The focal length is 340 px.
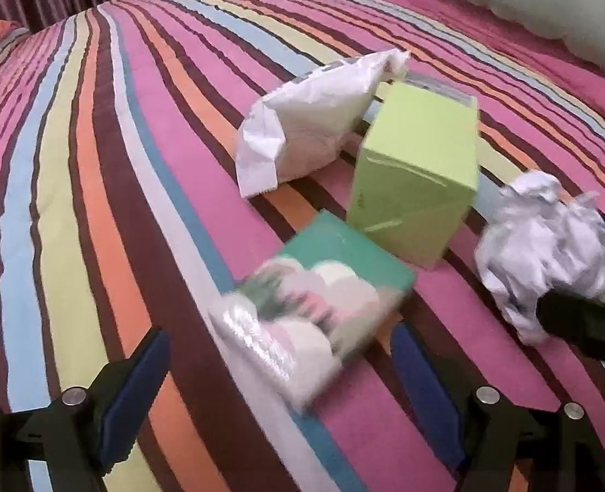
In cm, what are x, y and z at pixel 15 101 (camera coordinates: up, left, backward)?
(20.1, 38.9, -30.0)

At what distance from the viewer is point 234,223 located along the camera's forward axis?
168mm

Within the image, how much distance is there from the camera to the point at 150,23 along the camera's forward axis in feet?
1.413

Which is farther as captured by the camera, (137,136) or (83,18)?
(83,18)

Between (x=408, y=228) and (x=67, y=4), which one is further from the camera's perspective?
(x=67, y=4)

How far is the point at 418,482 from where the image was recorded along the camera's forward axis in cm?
9.7

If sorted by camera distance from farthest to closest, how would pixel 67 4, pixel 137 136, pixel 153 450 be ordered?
pixel 67 4 > pixel 137 136 > pixel 153 450

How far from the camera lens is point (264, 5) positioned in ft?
1.458

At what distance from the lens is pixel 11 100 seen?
1.006 ft

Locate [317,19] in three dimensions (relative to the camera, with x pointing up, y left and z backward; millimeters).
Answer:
(311, -26, -385)

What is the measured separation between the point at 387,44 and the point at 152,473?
42.6 centimetres

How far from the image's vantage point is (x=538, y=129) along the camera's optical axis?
0.236m

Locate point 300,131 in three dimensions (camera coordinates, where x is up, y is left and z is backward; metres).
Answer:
(0.050, 0.001, -0.142)

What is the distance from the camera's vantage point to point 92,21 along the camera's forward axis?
0.567 metres

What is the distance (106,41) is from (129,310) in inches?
19.74

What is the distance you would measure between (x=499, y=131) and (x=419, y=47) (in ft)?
0.591

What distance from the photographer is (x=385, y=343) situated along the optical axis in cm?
13.1

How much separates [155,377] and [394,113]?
0.442 feet

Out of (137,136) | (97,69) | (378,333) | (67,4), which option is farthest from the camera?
(67,4)

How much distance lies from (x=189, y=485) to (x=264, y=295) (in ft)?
0.261

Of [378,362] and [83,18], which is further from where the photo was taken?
[83,18]

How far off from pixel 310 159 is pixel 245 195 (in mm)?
37

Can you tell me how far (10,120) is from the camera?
26.3 centimetres
